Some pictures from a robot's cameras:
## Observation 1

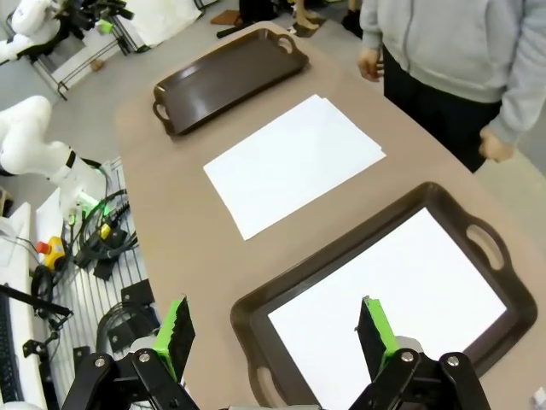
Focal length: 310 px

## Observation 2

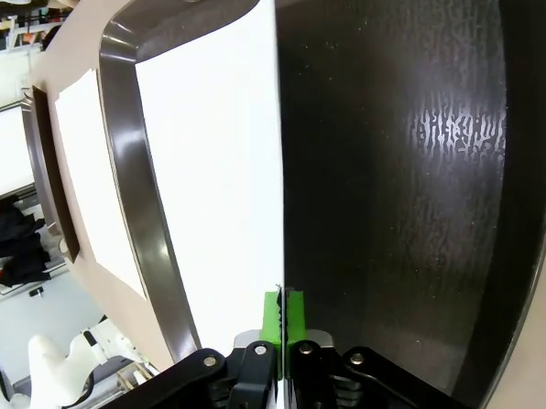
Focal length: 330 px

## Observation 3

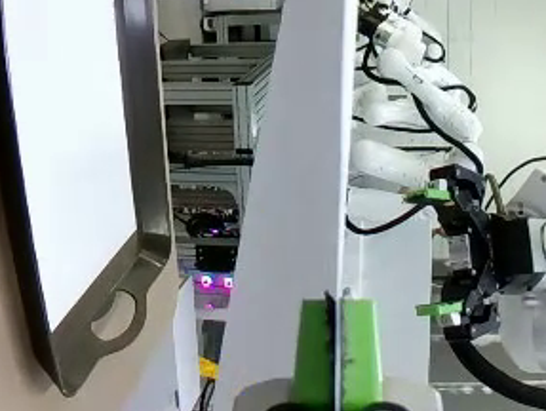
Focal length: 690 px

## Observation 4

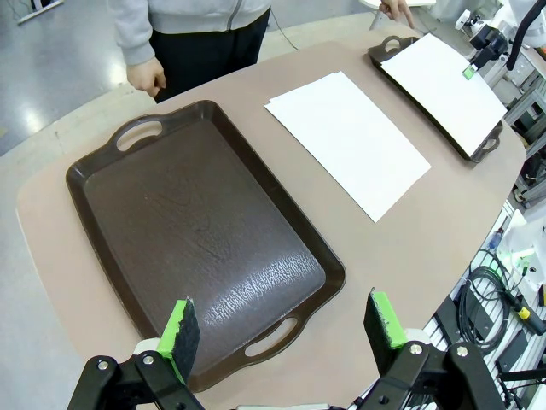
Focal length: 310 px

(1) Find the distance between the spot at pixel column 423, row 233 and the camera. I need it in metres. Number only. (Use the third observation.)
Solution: 2.393
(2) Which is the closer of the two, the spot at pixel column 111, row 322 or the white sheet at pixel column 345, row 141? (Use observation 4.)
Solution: spot at pixel column 111, row 322
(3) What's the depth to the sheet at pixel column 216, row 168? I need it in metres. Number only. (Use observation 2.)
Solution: 0.201
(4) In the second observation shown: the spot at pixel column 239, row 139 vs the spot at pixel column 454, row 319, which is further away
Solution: spot at pixel column 239, row 139
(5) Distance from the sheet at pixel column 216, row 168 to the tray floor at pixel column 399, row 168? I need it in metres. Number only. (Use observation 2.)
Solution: 0.115
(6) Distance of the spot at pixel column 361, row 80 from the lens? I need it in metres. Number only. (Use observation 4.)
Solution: 0.657
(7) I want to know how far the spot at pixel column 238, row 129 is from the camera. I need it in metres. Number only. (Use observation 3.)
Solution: 2.226
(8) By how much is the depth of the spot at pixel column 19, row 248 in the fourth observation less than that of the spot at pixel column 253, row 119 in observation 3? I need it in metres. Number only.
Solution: 1.056
